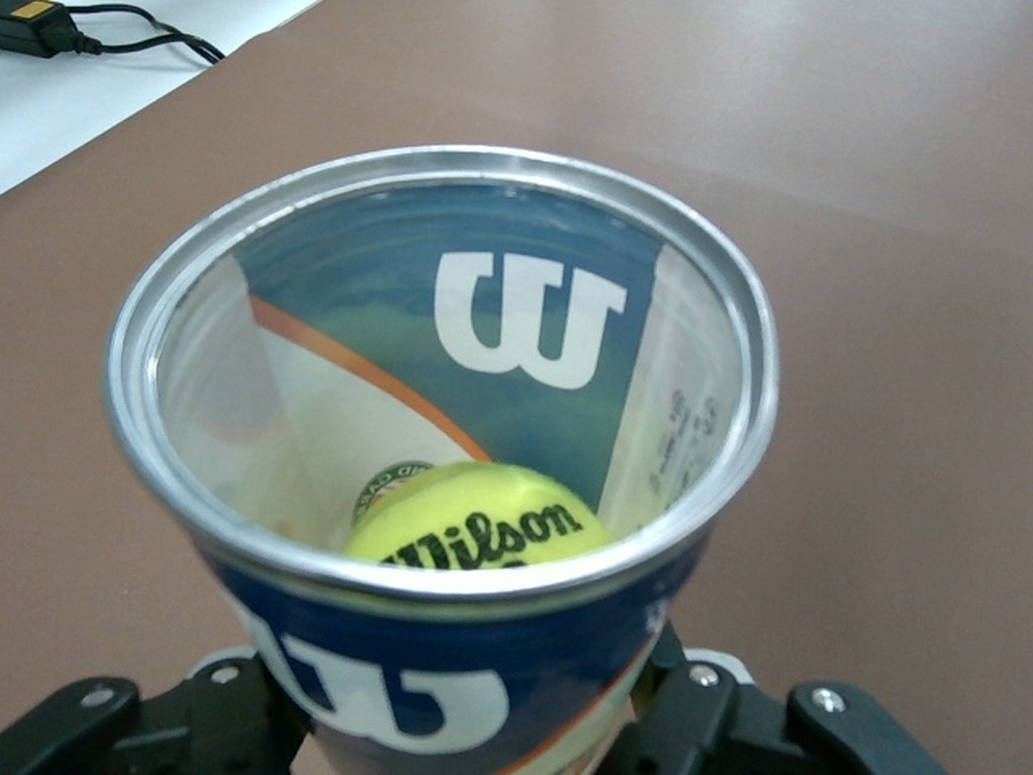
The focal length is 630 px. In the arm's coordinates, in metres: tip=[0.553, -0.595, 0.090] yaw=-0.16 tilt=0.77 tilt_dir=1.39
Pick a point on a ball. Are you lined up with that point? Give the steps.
Ball: pixel (476, 525)
Spot straight below the gripper: (482, 631)
Error right in the picture ≈ -0.001 m
Error up in the picture ≈ 0.011 m
Picture right, in the arm's axes = (cos(yaw), sin(yaw)) = (cos(-0.16), sin(-0.16)) = (0.987, -0.159)
Picture up, in the arm's axes = (-sin(yaw), cos(yaw)) = (0.159, 0.987)
Move = error right × picture right + error up × picture up = -0.001 × (0.987, -0.159) + 0.011 × (0.159, 0.987) = (0.001, 0.011) m
New position = tip + move = (0.553, -0.595) + (0.001, 0.011) = (0.554, -0.584) m
Length of the move = √(0.001² + 0.011²) = 0.011 m
Lined up (within 0.02 m)? 0.011 < 0.02, so yes
